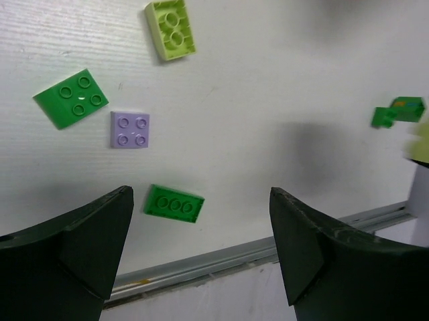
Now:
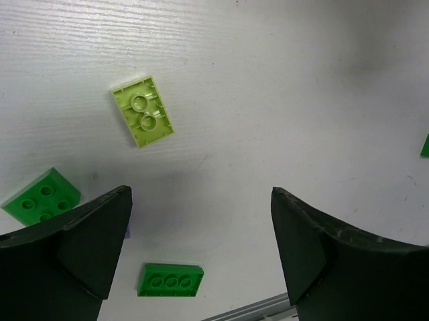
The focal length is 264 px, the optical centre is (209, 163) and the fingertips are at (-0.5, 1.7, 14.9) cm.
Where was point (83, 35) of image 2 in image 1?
out of view
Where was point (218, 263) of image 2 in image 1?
[216, 198]
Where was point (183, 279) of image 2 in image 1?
[186, 204]
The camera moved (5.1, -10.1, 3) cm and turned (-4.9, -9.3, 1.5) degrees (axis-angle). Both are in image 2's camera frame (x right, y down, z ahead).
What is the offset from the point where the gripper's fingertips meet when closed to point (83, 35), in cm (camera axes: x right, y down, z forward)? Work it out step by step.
Match in image 1: out of view, so can't triangulate
Estimated depth: about 18.8 cm
Right of the camera: about -9.1 cm
Down from the camera: about -9.3 cm
Offset = (right, down, depth) - fingertips = (-9.1, -9.3, 18.8) - (-0.5, 1.7, 14.9) = (-8.6, -11.0, 3.9) cm
Would closing now pinch that exact spot? no
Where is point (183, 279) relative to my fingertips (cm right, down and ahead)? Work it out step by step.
Match in image 1: (186, 204)
Lens distortion: small
Without the rotation = (186, 204) rotated by (4.9, 9.3, -1.5) degrees = (230, 181)
Parallax in y = 181 - 279 = -98 px
Pixels from centre = 181 - 163 = 18 px
Depth = (focal length * move down - pixels from centre * move ahead) / parallax = (264 * (-10.1) - 18 * 3) / (-98) = (-2666.4 - 54) / (-98) = -2720.4 / (-98) = 27.8 cm
Right of the camera: about -2.8 cm
Down from the camera: about 12.4 cm
Offset = (right, down, depth) - fingertips = (-2.8, 12.4, 27.8) - (-0.5, 1.7, 14.9) = (-2.3, 10.7, 12.9) cm
Would closing now pinch that exact spot? no
